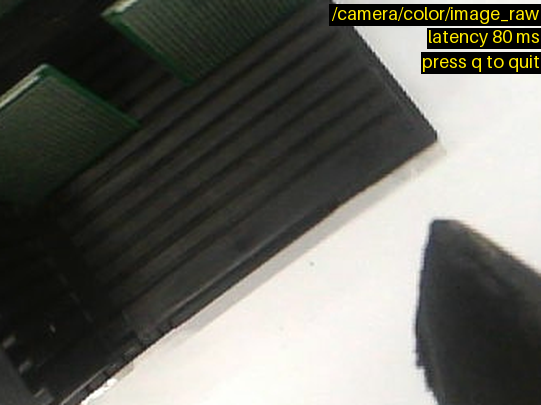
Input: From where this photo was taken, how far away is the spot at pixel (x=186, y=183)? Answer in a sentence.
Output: The depth at the spot at pixel (x=186, y=183) is 32.5 centimeters.
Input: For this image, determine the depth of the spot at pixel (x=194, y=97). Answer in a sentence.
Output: Relative to the camera, the spot at pixel (x=194, y=97) sits at a depth of 32.3 centimeters.
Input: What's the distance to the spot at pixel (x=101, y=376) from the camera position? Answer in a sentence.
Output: From the look of it, the spot at pixel (x=101, y=376) is 32.4 centimeters from the camera.
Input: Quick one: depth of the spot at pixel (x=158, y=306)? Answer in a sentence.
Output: The spot at pixel (x=158, y=306) is at a depth of 33.2 centimeters.
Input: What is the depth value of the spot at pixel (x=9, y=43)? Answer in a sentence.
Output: The depth at the spot at pixel (x=9, y=43) is 32.9 centimeters.
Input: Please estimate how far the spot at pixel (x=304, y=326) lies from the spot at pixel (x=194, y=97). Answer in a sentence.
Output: A string stretched from the spot at pixel (x=304, y=326) to the spot at pixel (x=194, y=97) would measure 10.9 centimeters.
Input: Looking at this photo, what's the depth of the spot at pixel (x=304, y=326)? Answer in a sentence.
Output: Measured from the camera, the spot at pixel (x=304, y=326) is 35.4 centimeters away.
